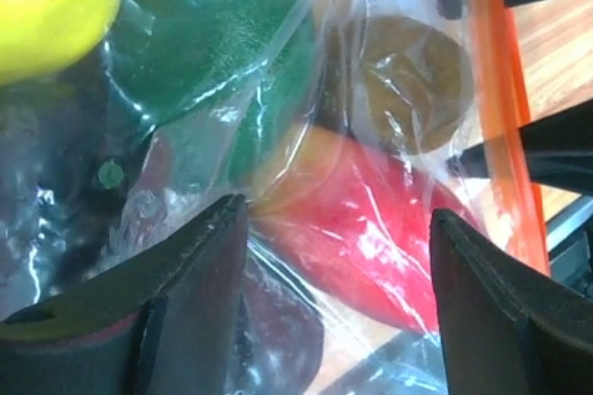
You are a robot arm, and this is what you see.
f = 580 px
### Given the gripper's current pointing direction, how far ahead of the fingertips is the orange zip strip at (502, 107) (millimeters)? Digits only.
59

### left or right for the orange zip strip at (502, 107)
right

